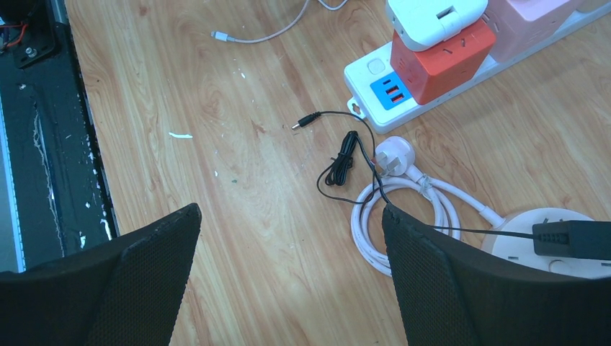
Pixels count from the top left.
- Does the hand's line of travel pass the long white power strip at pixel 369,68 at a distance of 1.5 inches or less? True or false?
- false
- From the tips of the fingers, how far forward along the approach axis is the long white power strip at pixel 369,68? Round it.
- 8 inches
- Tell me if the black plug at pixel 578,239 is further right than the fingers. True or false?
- true
